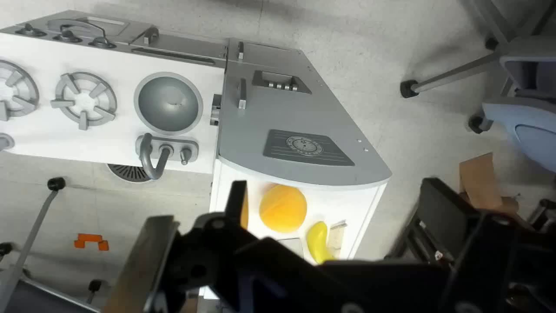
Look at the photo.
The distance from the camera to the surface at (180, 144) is 747 mm.
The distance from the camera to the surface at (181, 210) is 1535 mm.
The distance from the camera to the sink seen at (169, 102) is 711 mm.
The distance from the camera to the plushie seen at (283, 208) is 423 mm.
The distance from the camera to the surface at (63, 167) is 1350 mm.
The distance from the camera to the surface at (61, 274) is 1702 mm.
